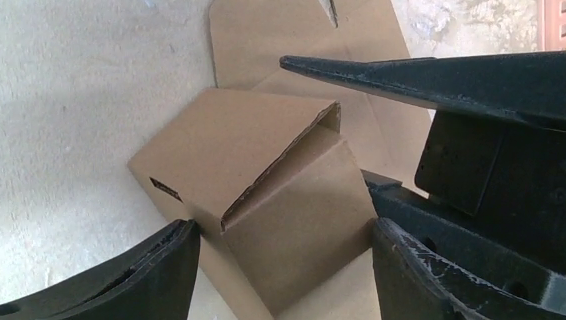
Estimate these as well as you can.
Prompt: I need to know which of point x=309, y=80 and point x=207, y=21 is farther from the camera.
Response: point x=309, y=80

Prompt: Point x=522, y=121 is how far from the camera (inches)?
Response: 5.0

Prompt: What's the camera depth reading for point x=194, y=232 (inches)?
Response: 5.4

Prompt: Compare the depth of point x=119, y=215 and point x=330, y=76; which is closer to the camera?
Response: point x=330, y=76

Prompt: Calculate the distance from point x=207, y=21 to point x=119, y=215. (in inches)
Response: 3.9

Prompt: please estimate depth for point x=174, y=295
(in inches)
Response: 4.7

